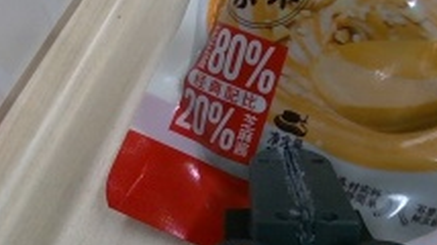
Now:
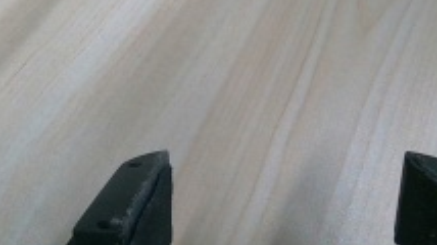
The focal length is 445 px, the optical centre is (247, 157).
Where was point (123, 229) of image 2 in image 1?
on the gripper
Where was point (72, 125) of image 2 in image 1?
out of view
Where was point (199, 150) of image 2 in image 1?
out of view
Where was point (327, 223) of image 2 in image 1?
out of view
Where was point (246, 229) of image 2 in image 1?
out of view
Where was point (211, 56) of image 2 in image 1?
out of view
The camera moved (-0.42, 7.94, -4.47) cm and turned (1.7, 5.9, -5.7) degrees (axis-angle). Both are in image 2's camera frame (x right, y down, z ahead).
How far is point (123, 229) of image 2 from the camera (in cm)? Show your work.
Same point in image 1: it moves with the camera, so can't triangulate
Estimated depth ≈ 6.8 cm
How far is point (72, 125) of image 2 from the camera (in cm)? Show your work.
Same point in image 1: out of view, so can't triangulate
Estimated depth ≈ 13.4 cm
